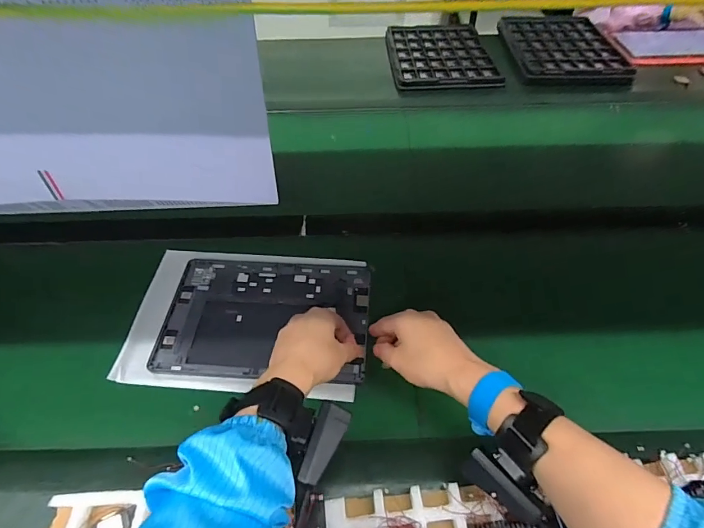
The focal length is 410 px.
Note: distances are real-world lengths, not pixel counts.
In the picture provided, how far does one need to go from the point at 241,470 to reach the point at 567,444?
23.3cm

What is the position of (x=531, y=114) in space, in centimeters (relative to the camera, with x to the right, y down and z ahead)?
(36.7, -30.5, 85.0)

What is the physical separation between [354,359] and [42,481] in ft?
1.10

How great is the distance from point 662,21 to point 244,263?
48.72 inches

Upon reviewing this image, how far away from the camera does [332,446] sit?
0.34 metres

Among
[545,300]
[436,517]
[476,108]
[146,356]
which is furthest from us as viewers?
[545,300]

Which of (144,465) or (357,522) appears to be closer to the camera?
(357,522)

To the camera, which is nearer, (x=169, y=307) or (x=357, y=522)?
(x=357, y=522)

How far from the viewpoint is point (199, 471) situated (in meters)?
0.26

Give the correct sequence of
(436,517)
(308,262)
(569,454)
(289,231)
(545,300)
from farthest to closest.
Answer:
(545,300) > (289,231) > (308,262) > (436,517) > (569,454)

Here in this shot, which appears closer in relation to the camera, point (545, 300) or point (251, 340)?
point (251, 340)

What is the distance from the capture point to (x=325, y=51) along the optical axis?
94.9cm

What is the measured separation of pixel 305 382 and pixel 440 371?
0.399 feet

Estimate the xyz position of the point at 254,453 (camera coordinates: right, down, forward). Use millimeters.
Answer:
(-67, 130, 277)

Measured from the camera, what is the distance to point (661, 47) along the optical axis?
110.1 cm

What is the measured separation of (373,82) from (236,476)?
32.10 inches

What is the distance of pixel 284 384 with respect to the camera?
335 millimetres

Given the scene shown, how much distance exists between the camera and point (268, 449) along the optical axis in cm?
28.6

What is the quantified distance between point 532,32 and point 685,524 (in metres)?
1.06

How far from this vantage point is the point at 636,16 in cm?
106.6

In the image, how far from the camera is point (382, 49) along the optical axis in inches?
38.25

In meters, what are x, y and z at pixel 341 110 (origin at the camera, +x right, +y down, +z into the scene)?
(-0.021, -0.303, 0.829)

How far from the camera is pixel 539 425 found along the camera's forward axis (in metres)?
0.31
